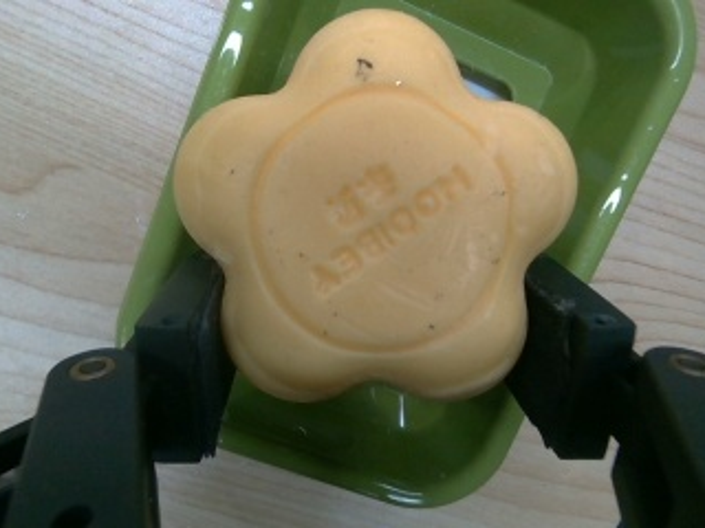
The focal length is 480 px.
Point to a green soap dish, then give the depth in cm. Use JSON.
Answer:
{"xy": [628, 122], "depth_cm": 10.5}

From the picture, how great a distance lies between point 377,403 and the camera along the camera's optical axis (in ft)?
0.44

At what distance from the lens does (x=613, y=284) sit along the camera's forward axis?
146 millimetres

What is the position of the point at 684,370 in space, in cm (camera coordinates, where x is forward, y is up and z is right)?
(6.8, -1.5, 4.6)

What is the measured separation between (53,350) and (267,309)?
0.10 metres

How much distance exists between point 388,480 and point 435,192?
2.89 inches

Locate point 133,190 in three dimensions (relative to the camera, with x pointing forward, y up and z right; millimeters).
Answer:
(128, 20, -59)

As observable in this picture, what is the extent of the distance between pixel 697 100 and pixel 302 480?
0.530ft

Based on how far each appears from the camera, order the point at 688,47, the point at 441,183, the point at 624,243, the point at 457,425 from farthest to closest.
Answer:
the point at 624,243 > the point at 457,425 > the point at 688,47 > the point at 441,183

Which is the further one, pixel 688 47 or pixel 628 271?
pixel 628 271

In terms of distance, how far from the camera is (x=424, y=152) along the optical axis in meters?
0.07

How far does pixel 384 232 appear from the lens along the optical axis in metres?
0.07

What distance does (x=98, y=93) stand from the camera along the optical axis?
12.3 cm

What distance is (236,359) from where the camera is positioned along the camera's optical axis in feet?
0.27

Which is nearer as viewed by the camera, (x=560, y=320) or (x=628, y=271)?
(x=560, y=320)

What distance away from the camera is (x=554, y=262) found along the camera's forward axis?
10.6 centimetres

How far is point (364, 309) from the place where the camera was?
73mm

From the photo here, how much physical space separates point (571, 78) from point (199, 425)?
0.12m
